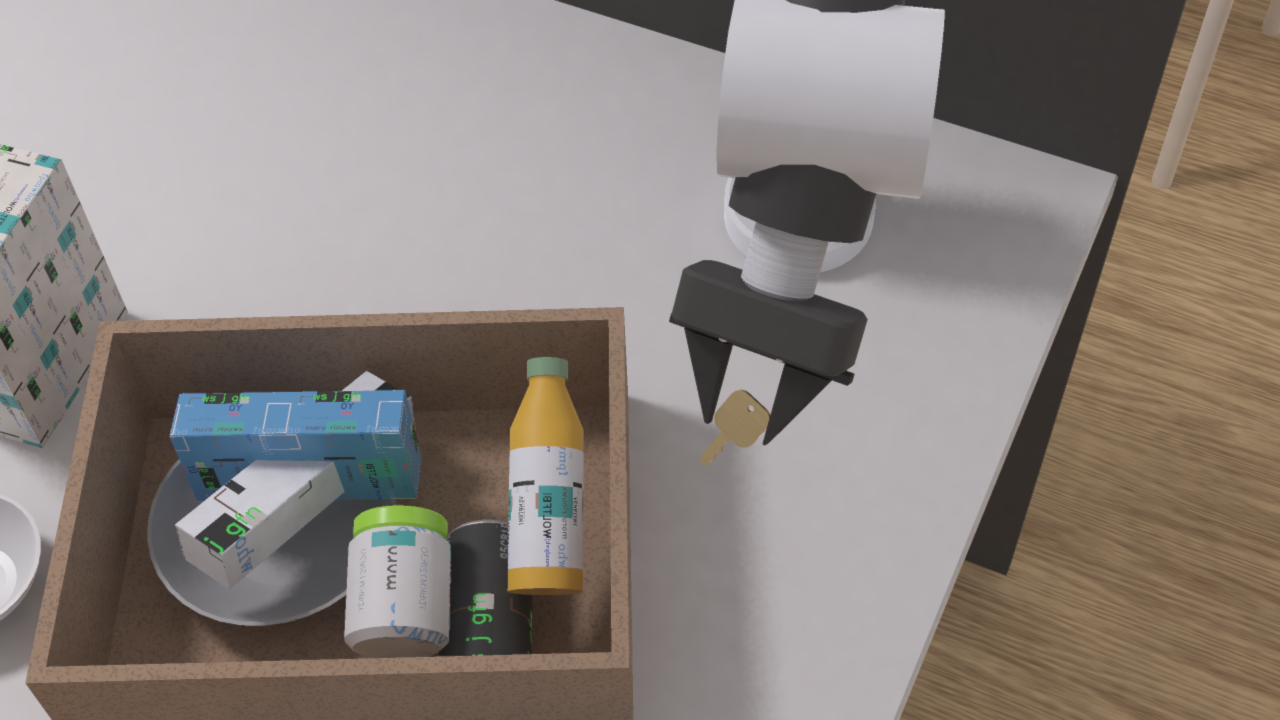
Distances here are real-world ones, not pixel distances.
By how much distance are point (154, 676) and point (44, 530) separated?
10.37 inches

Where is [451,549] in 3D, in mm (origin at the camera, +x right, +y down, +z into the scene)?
(-138, 139, 1266)

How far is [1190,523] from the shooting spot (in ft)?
7.115

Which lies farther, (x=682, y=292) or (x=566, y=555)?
(x=566, y=555)

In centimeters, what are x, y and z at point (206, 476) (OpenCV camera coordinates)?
(-32.2, 8.7, 128.3)

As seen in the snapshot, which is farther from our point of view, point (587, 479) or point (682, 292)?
point (587, 479)

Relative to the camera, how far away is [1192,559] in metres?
2.139

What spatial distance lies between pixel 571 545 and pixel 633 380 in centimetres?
23.9

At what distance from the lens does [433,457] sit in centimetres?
137.7

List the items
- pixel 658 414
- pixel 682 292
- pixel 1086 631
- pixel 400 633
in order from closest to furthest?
pixel 682 292
pixel 400 633
pixel 658 414
pixel 1086 631

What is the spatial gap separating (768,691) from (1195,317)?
1.320 meters

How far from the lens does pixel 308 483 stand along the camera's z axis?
1.251 metres

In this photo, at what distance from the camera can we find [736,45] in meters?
0.877

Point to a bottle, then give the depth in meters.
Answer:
[546,486], 1.216 meters

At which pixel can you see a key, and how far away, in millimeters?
(737, 423), 974 millimeters

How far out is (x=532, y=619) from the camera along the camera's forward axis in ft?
4.237

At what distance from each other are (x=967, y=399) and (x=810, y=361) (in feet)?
1.661

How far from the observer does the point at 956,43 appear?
4.933 feet

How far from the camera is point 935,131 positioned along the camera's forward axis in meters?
1.575
